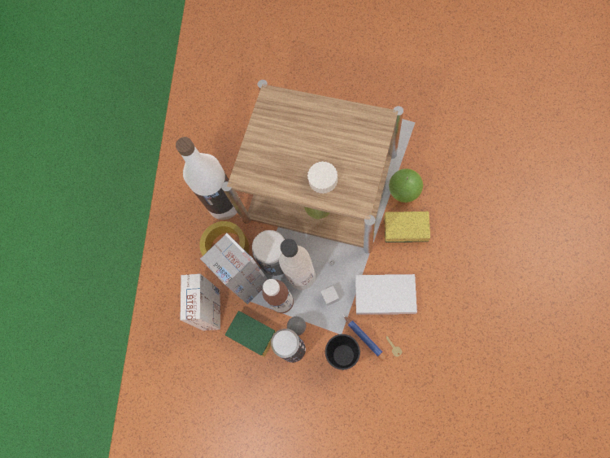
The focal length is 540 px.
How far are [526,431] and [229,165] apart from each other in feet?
2.74

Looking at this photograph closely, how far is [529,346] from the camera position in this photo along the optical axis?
1074mm

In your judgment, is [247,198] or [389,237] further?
[247,198]

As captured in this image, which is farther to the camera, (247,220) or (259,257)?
(247,220)

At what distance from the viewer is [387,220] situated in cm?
115.1

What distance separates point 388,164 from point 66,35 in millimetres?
1757

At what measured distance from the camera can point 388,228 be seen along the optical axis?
1.15 meters

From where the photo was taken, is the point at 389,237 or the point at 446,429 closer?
the point at 446,429

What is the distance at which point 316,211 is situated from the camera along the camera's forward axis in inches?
44.79

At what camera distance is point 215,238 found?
47.46 inches

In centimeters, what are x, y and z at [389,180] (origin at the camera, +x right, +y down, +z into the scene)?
(18.5, -10.6, 116.6)

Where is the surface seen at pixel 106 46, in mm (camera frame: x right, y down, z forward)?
(-831, -765, 2249)

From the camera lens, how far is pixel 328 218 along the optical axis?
3.882ft

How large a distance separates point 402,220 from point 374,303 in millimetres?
186

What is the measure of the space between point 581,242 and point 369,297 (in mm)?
461

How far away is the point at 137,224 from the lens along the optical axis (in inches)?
78.22

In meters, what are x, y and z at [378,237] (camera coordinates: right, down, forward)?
(0.161, 0.018, 1.172)

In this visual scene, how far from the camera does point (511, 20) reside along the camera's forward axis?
1.31 meters

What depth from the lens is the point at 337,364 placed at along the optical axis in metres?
1.08

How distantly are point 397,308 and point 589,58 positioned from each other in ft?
2.48

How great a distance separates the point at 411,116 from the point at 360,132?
0.887 feet
